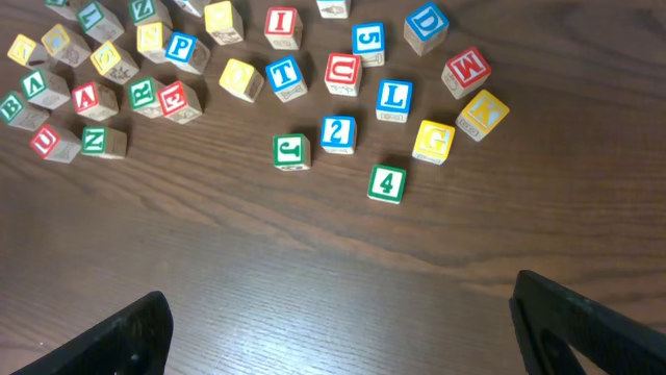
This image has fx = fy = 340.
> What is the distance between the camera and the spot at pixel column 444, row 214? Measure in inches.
12.8 inches
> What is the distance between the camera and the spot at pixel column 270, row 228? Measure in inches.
13.8 inches
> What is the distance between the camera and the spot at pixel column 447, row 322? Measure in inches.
12.3 inches
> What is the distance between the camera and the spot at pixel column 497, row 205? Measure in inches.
12.5 inches
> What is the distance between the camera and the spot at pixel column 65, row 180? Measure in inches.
15.6 inches
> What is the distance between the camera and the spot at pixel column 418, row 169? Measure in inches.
13.1 inches
